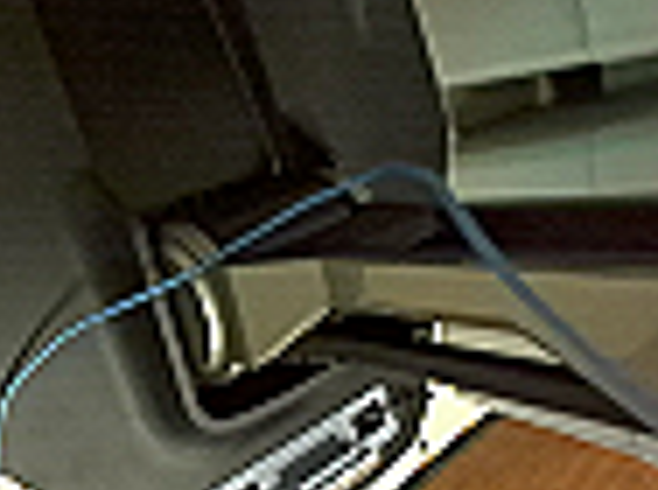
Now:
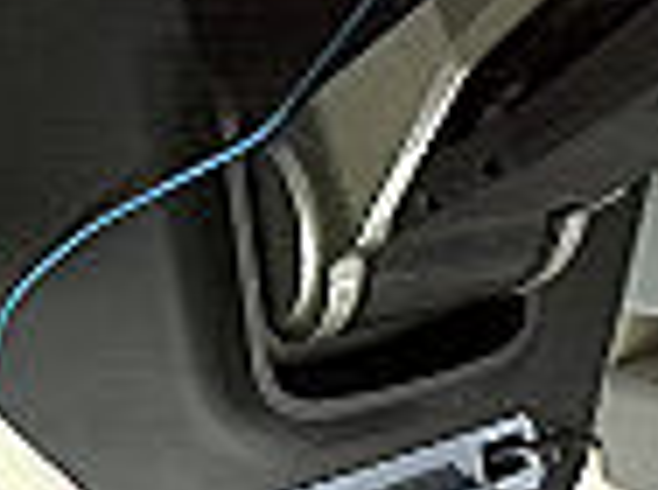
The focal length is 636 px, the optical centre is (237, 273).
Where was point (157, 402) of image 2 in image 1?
[120, 445]
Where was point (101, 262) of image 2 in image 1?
[62, 355]
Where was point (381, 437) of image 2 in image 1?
[280, 428]
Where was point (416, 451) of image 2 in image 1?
[308, 431]
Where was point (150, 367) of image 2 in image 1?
[110, 421]
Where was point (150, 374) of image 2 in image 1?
[111, 426]
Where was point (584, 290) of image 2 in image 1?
hidden
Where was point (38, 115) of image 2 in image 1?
out of view
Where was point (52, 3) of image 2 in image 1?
out of view
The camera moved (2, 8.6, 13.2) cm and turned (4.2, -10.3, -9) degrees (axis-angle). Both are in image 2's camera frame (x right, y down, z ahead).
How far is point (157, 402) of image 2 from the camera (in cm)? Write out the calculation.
Match in image 1: (120, 445)
Lens distortion: small
Without the rotation = (120, 445) rotated by (-4.2, 10.3, 9) degrees = (205, 480)
Disparity in y = 480 - 402 = 78 px
Pixels from centre = 480 - 273 = 207 px
Depth = (focal length * move down - pixels from centre * move ahead) / disparity = (636 * 8.6 - 207 * 13.2) / 78 = (5469.6 - 2732.4) / 78 = 2737.2 / 78 = 35.1 cm
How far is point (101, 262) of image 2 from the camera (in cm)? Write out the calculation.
Match in image 1: (62, 355)
Lens distortion: small
Without the rotation = (62, 355) rotated by (-4.2, 10.3, 9) degrees = (165, 380)
Disparity in y = 380 - 262 = 118 px
Pixels from centre = 380 - 273 = 107 px
Depth = (focal length * move down - pixels from centre * move ahead) / disparity = (636 * 8.6 - 107 * 13.2) / 118 = (5469.6 - 1412.4) / 118 = 4057.2 / 118 = 34.4 cm
